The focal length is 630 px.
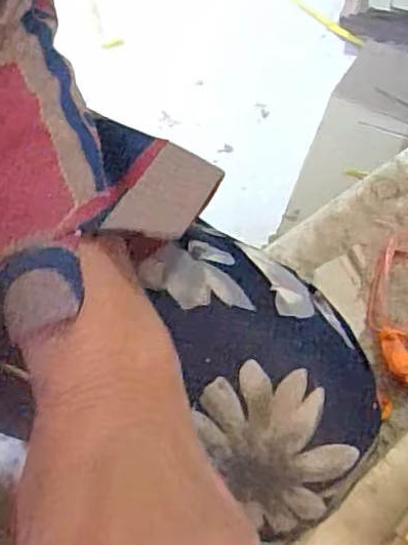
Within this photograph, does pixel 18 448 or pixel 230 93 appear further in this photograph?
pixel 230 93

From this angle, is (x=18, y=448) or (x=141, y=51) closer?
(x=18, y=448)

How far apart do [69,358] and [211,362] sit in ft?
0.264

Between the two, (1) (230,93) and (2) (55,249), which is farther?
(1) (230,93)

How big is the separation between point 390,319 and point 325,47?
489mm

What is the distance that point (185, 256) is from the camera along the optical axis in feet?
1.057

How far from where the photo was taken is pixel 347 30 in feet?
2.742

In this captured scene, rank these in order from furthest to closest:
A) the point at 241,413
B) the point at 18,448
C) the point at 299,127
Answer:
the point at 299,127 → the point at 18,448 → the point at 241,413

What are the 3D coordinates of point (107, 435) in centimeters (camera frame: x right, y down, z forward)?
(-3.3, 5.5, 22.8)

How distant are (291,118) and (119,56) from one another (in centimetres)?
25.4

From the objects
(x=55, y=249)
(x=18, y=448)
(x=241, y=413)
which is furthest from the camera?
(x=18, y=448)

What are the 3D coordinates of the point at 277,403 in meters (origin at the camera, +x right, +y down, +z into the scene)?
(0.033, 0.058, 0.295)

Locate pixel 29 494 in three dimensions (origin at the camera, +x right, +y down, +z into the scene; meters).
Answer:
(-0.056, 0.070, 0.216)

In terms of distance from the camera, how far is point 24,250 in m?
0.252

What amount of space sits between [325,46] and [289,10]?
0.272 feet

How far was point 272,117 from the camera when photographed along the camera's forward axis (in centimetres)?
82.6

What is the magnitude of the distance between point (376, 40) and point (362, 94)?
9.2 cm

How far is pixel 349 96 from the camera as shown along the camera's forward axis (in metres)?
0.819

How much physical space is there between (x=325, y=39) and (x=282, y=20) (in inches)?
2.79

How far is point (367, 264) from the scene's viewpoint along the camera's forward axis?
1.691ft

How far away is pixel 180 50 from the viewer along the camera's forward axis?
85.4 cm

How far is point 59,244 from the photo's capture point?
250 millimetres

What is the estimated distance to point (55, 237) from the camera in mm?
252
